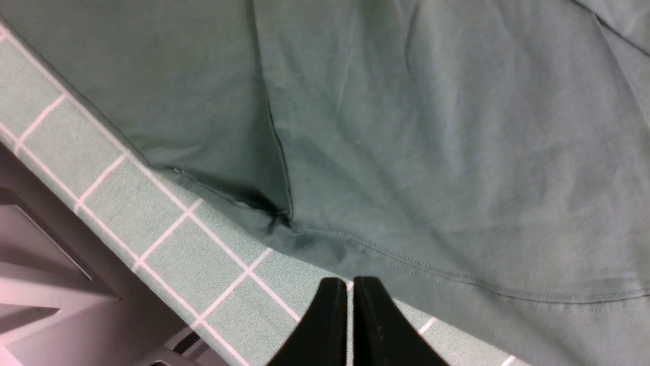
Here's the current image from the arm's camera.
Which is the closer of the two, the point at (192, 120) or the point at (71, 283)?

the point at (192, 120)

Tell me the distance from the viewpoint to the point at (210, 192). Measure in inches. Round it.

11 inches

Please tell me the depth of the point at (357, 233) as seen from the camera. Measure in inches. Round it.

11 inches

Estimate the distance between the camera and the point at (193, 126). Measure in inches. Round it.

11 inches

